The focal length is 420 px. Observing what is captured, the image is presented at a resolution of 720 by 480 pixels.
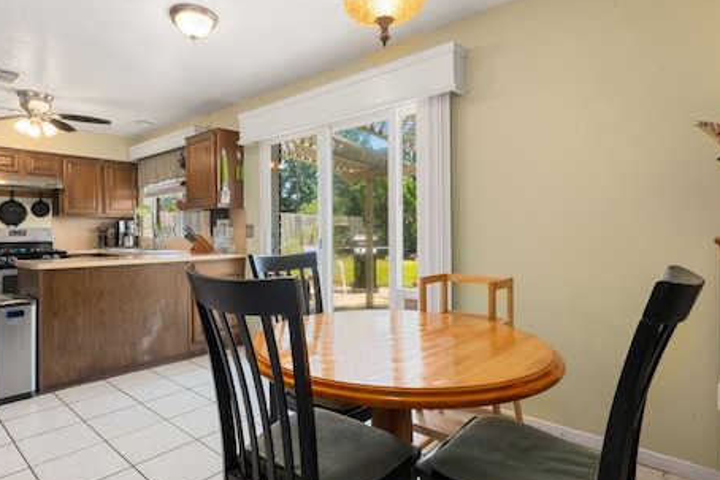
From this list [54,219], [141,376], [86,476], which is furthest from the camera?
[54,219]

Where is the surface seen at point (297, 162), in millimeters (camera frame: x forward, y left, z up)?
(3984, 632, 757)

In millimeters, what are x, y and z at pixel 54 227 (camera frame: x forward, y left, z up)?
(5269, 4228, 177)

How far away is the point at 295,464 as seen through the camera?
1.12 metres

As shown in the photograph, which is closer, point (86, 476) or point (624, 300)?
point (86, 476)

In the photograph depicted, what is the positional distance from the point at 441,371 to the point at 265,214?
10.6 feet

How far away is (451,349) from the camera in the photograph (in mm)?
1430

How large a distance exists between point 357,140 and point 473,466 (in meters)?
2.74

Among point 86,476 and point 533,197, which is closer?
point 86,476

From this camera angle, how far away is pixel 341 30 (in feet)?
9.56

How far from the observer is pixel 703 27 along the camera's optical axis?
2.15 meters

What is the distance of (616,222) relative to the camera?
2.37 m

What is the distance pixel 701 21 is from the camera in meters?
2.15

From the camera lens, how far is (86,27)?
8.47 ft

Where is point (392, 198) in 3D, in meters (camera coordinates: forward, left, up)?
(3.25, -0.22, 0.32)

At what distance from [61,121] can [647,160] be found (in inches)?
181

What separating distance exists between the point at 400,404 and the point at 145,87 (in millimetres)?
3999

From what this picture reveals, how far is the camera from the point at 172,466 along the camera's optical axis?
6.52ft

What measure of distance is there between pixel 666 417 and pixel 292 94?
3494 millimetres

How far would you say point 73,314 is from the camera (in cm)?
293

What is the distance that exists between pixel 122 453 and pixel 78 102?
3743mm

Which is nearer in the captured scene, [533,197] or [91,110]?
[533,197]

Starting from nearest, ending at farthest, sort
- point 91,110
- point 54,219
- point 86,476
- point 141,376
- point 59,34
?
point 86,476 → point 59,34 → point 141,376 → point 91,110 → point 54,219
